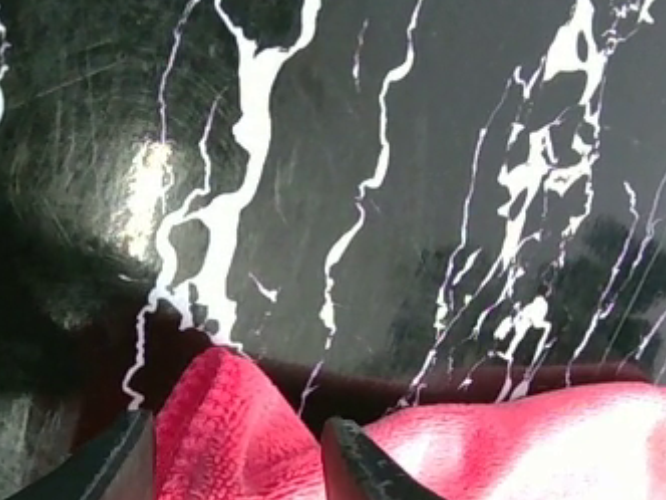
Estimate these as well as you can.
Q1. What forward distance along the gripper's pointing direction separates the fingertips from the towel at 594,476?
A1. 6.0 centimetres

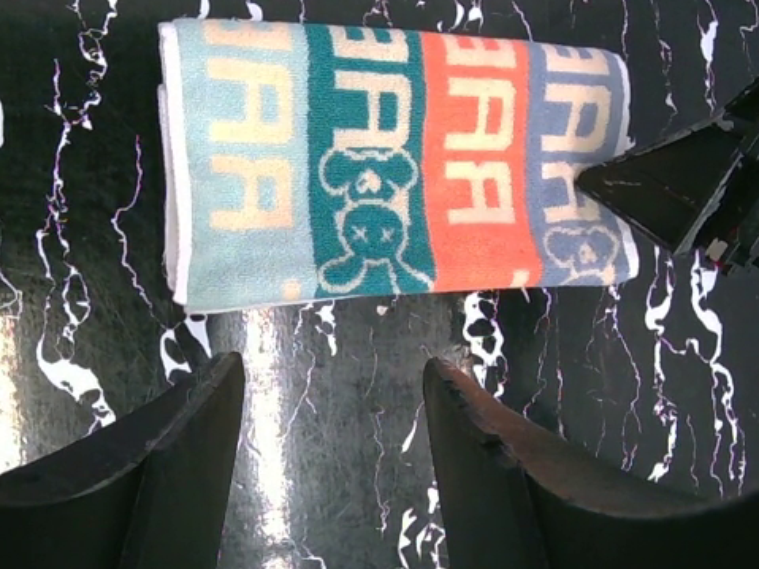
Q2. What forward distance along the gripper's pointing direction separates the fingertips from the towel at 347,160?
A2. 16.4 centimetres

